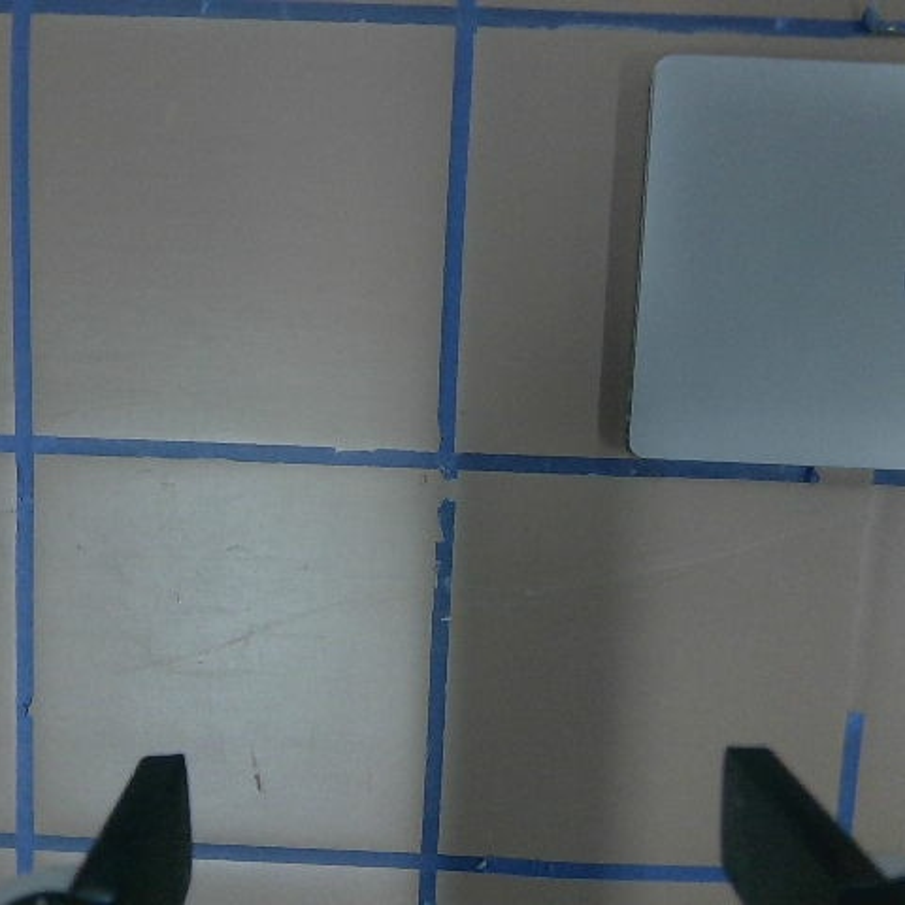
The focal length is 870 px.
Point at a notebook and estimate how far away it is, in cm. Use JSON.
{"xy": [811, 287], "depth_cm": 46.4}
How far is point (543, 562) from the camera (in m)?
0.494
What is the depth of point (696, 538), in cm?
49.0
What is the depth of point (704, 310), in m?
0.467
